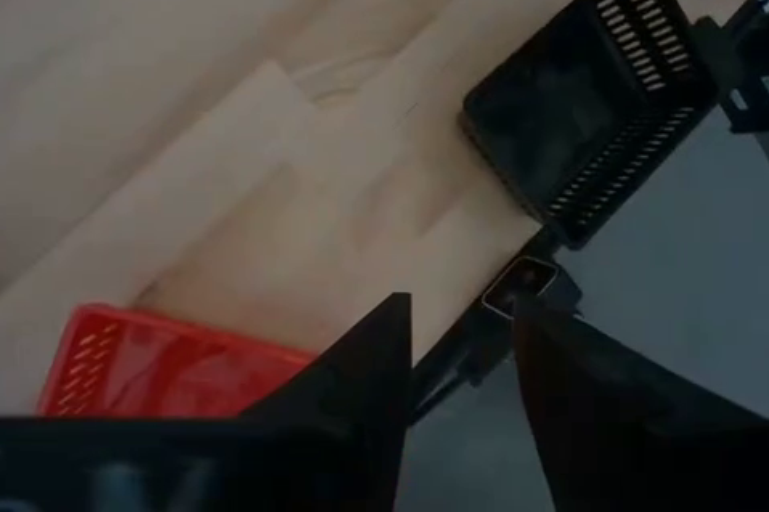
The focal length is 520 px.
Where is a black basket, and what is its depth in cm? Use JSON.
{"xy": [583, 111], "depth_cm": 35.6}
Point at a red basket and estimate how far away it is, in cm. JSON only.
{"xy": [145, 366], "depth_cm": 27.7}
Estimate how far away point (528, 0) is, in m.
0.337
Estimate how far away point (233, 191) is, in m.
0.283
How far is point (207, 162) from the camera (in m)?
0.277
